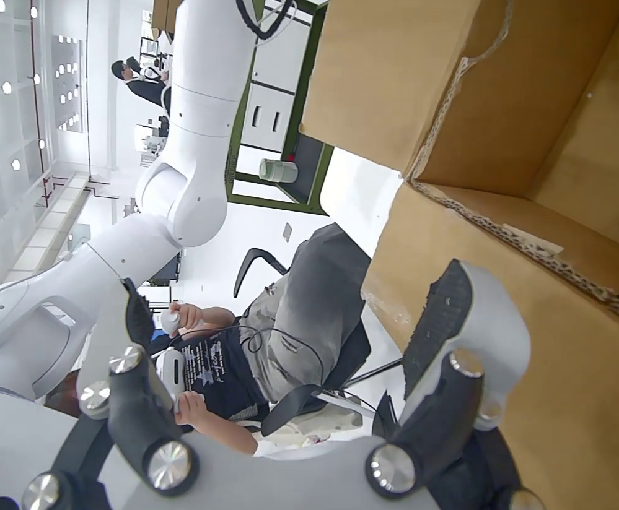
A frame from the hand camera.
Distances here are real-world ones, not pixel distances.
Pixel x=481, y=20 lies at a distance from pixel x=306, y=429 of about 0.992 m.
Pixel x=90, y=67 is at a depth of 5.147 m.
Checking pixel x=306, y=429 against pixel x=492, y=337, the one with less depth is pixel x=492, y=337.
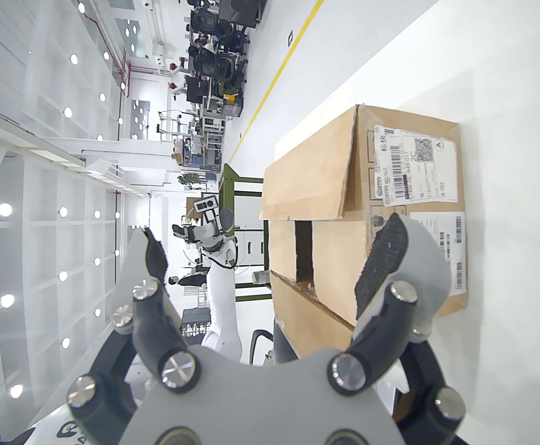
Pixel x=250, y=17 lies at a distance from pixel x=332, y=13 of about 2.369 m.
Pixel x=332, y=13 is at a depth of 1.612 m.
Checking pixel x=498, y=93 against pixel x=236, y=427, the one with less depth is pixel x=236, y=427.
